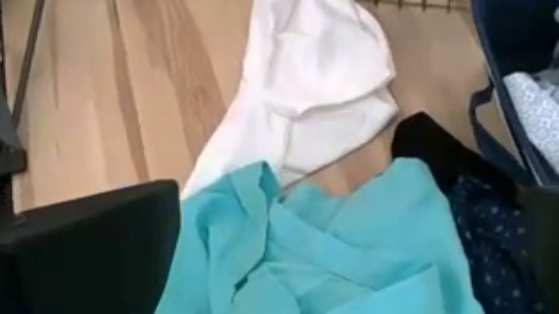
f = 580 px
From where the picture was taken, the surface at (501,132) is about 43.6 cm away.
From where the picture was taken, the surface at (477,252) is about 39.3 cm away.
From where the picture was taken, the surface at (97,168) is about 59.5 cm away.
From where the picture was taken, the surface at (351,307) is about 34.9 cm away.
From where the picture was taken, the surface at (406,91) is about 56.4 cm away.
